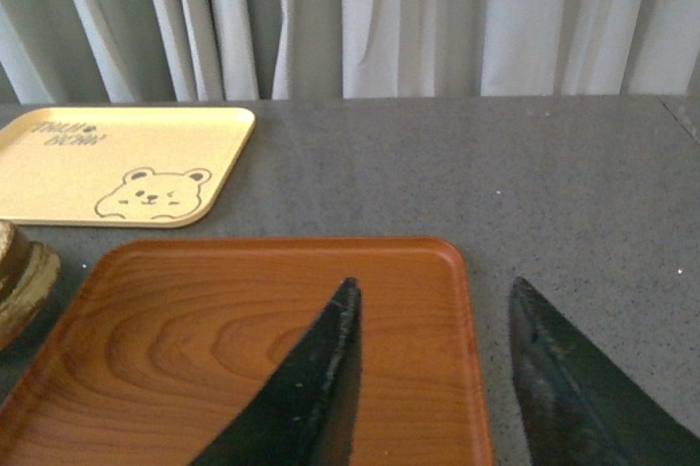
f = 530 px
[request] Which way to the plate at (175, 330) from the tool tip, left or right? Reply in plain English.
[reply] To reach the plate at (175, 330), the hand has to go left.
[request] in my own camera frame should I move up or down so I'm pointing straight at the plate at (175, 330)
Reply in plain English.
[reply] The gripper, to aim squarely at the plate at (175, 330), must move in the image down.
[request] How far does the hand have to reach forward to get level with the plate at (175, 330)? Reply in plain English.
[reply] In the gripper's forward direction, the gap from the tips to the plate at (175, 330) measures 20.8 centimeters.
